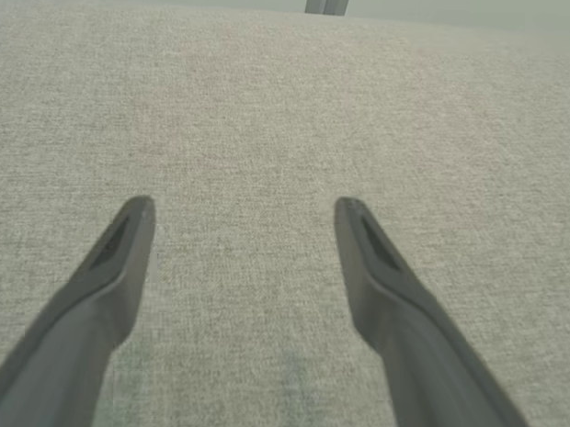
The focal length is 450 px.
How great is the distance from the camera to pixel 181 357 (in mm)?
130

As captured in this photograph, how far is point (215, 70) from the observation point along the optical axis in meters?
0.238

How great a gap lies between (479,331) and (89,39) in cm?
23.7

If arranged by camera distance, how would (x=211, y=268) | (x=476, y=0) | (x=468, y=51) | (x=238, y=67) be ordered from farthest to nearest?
(x=476, y=0)
(x=468, y=51)
(x=238, y=67)
(x=211, y=268)

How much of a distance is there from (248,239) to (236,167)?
38 mm

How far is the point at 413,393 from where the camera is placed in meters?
0.074

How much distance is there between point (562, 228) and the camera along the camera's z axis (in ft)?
0.663

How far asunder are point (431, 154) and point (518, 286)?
0.238 feet

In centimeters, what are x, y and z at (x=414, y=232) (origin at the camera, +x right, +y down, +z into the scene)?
(5.0, 0.7, 18.3)

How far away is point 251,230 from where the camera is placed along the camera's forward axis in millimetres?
167

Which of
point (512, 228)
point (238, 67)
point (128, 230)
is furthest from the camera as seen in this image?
point (238, 67)

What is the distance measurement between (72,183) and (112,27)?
0.135 m

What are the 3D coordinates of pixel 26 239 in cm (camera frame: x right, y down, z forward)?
(-8.8, 0.9, 14.4)

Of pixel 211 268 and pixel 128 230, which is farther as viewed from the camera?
pixel 211 268

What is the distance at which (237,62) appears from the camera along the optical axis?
9.76 inches

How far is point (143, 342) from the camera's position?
0.429 feet

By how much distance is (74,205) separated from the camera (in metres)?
0.157

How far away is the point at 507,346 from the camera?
6.19 inches

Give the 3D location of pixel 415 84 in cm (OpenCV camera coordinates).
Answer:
(7.5, -7.5, 26.6)

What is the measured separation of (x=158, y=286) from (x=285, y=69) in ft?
0.519

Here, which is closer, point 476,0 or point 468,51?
point 468,51

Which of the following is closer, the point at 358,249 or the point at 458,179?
the point at 358,249

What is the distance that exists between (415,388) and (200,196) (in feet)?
0.383
